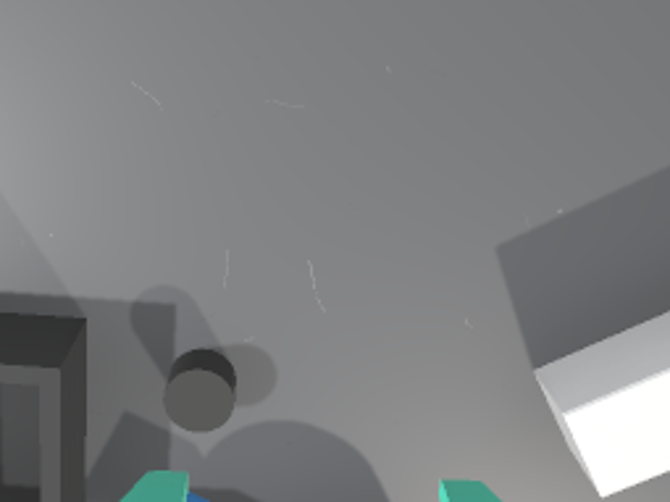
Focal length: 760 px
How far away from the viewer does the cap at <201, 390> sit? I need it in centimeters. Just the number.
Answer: 31.6
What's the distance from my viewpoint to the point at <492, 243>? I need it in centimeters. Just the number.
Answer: 32.5
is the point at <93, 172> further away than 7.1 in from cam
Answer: Yes
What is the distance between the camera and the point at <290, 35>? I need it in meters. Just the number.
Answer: 0.288
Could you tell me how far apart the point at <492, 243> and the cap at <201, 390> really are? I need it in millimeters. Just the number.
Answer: 136
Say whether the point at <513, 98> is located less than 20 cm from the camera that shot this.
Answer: No
